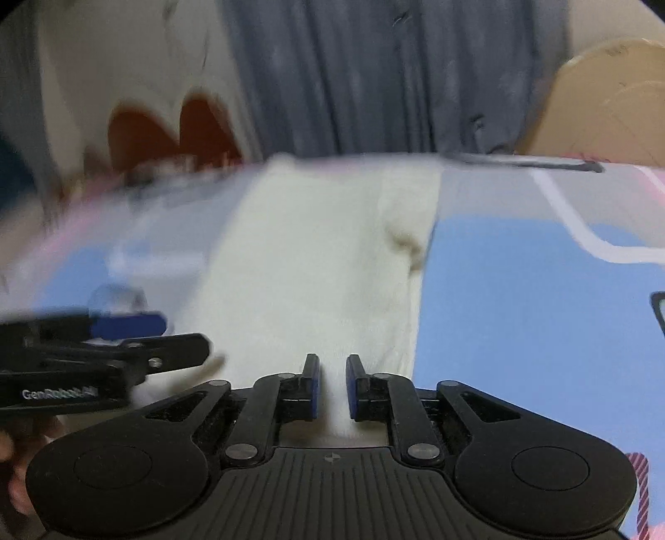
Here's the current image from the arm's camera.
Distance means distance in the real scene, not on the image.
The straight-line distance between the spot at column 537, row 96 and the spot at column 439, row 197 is 99.6 centimetres.
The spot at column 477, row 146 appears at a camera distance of 98.7 centimetres.
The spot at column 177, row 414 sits 7.3 centimetres from the camera.
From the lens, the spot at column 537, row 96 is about 77.8 centimetres away.
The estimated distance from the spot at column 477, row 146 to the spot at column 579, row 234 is 96.2 centimetres.
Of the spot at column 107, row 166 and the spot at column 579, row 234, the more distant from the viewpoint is the spot at column 107, row 166.
